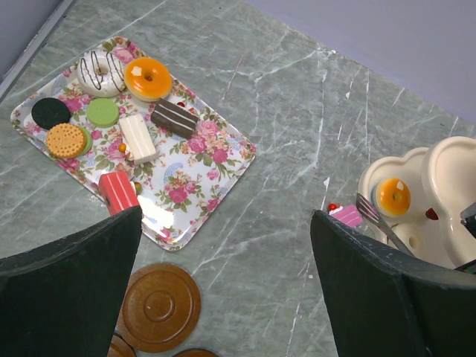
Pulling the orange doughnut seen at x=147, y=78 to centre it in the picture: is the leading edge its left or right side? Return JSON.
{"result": "right"}
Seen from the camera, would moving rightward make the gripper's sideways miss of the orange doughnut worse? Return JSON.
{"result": "yes"}
